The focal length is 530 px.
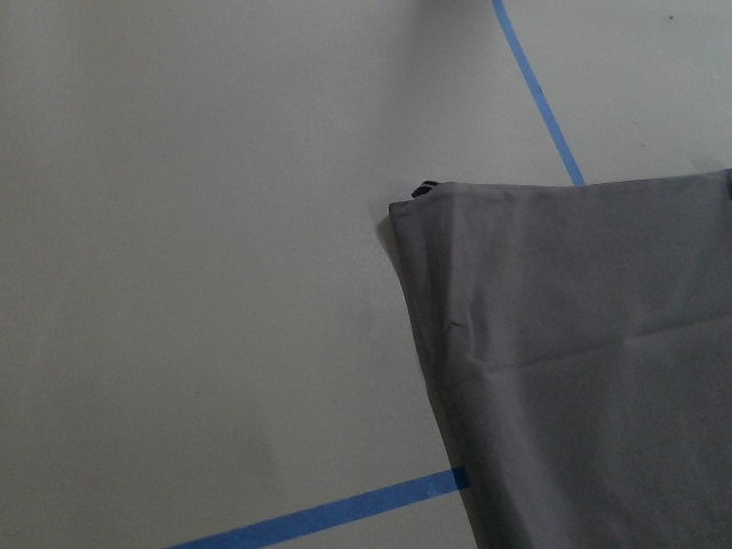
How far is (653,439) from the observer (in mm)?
294

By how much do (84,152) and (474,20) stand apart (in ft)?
0.974

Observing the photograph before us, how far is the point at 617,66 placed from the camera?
1.419ft

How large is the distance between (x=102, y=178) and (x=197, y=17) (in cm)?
13.4

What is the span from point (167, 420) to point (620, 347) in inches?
9.93

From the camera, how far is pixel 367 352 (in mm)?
275

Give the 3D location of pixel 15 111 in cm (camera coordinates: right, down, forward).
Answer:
(-18.7, -8.8, 28.2)

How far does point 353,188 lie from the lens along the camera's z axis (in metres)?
0.316

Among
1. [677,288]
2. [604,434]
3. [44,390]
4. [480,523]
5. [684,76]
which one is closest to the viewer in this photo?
[44,390]

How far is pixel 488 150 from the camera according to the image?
0.356 metres

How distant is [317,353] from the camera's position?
10.54 inches

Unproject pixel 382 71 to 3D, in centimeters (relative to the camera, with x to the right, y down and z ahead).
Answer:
(1.1, -14.0, 36.3)

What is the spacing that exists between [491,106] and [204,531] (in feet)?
1.030

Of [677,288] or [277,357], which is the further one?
[677,288]

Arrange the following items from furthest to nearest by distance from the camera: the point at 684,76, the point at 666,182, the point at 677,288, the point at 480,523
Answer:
1. the point at 684,76
2. the point at 666,182
3. the point at 677,288
4. the point at 480,523

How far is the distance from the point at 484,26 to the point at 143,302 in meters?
0.324

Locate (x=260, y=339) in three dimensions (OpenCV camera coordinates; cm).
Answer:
(-5.3, 3.0, 26.4)

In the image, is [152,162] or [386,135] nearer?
[152,162]

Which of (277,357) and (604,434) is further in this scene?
(604,434)

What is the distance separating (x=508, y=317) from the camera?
304 mm

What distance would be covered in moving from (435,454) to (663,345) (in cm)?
16.6

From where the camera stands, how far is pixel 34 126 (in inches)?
11.06

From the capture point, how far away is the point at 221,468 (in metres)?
0.235
